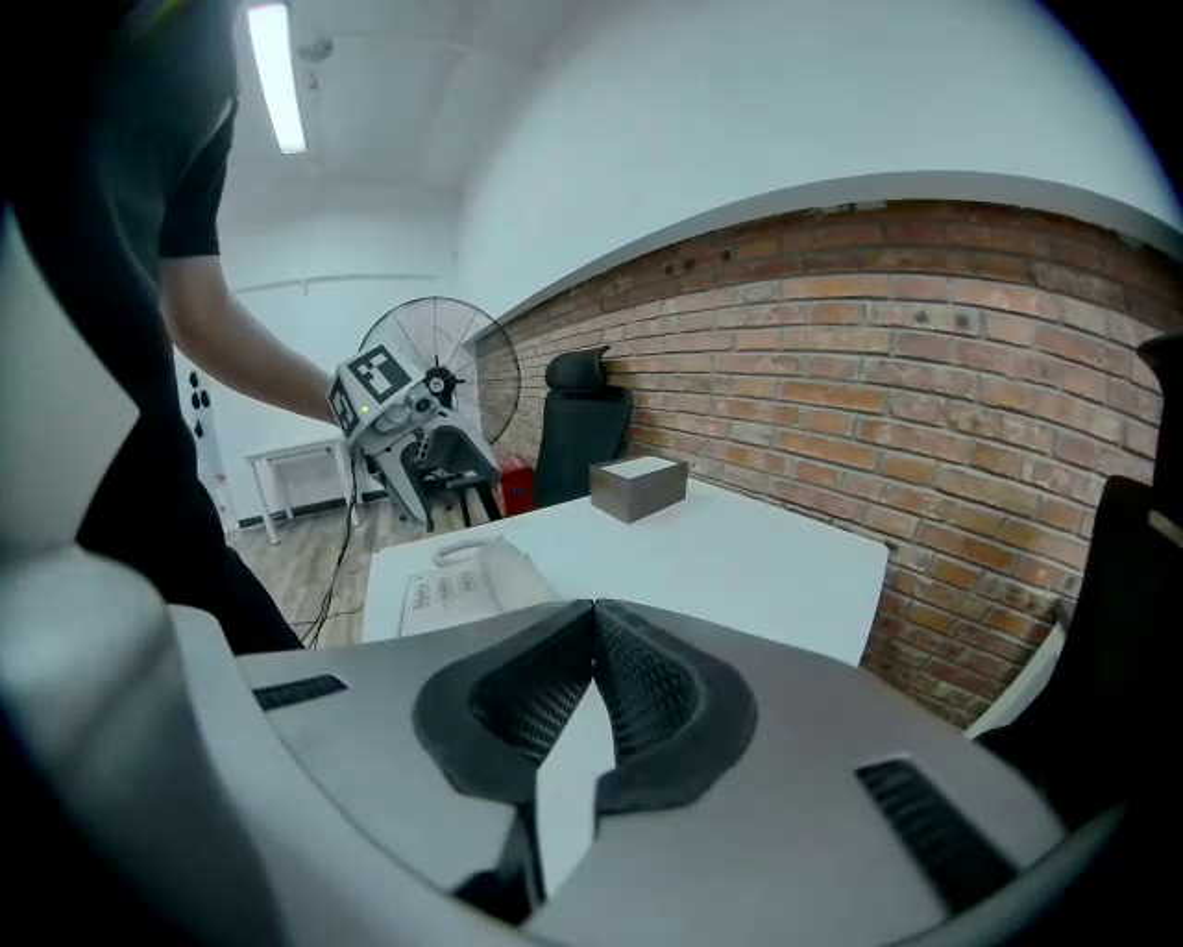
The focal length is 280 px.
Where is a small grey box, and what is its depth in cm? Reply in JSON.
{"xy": [638, 491], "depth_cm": 56.9}
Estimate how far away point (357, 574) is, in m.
1.402
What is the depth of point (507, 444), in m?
2.215
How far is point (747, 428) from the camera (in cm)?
67.3
